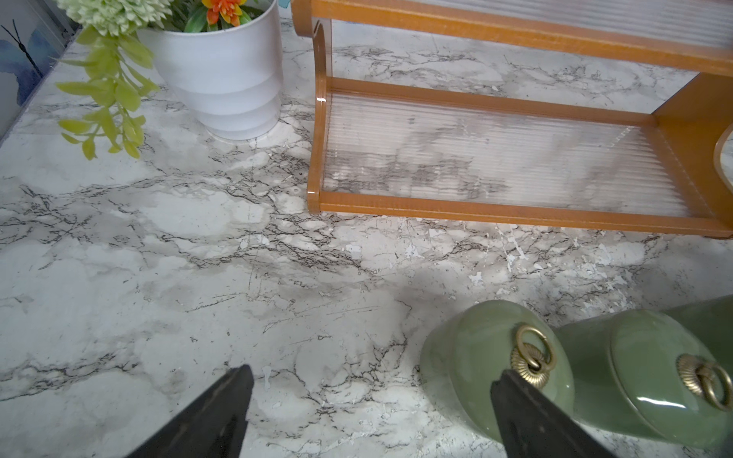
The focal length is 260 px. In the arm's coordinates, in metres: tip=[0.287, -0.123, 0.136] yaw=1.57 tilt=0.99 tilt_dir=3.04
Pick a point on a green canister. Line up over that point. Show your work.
Green canister: pixel (653, 384)
Going straight down, the gripper lands at: (348, 384)
Gap right in the picture ≈ 0.179 m
Gap up in the picture ≈ -0.003 m
Picture right, in the arm's axes = (cos(yaw), sin(yaw)) = (cos(1.57), sin(1.57)) = (0.001, 1.000)
Picture up, in the arm's axes = (-sin(yaw), cos(yaw)) = (-1.000, 0.001)
Move = gap right · picture right + gap up · picture up = 0.179 · (0.001, 1.000) + (-0.003) · (-1.000, 0.001) = (0.003, 0.179) m
New position = tip + move = (0.287, -0.123) + (0.003, 0.179) = (0.290, 0.056) m
Length of the move = √(0.003² + 0.179²) = 0.179 m
Already lined up (within 0.02 m)? 0.179 ≥ 0.02, so no
